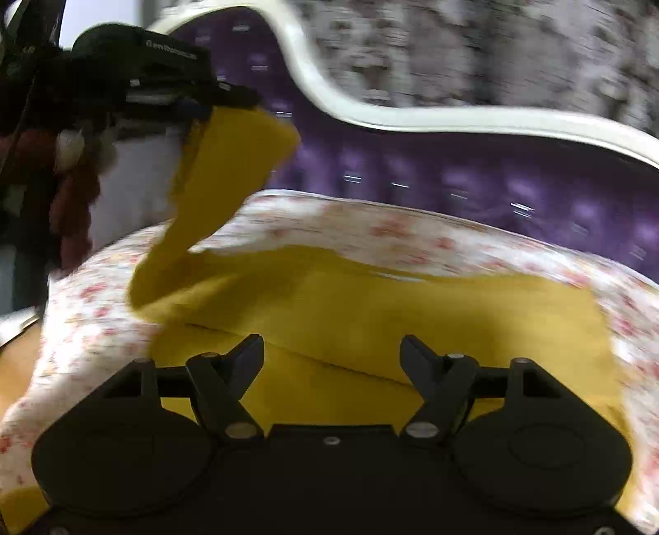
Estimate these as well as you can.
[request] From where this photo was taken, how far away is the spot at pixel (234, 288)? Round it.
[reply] The camera is 0.31 metres from the spot at pixel (234, 288).
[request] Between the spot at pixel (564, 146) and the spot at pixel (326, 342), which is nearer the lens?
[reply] The spot at pixel (326, 342) is closer to the camera.
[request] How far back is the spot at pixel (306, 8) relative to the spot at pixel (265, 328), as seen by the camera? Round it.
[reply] The gap is 0.18 metres.
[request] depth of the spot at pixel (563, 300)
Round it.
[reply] Approximately 0.23 metres.
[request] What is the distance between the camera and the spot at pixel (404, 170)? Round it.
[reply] 0.44 metres from the camera.
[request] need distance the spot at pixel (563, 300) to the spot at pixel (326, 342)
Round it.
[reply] Straight line: 0.23 metres.
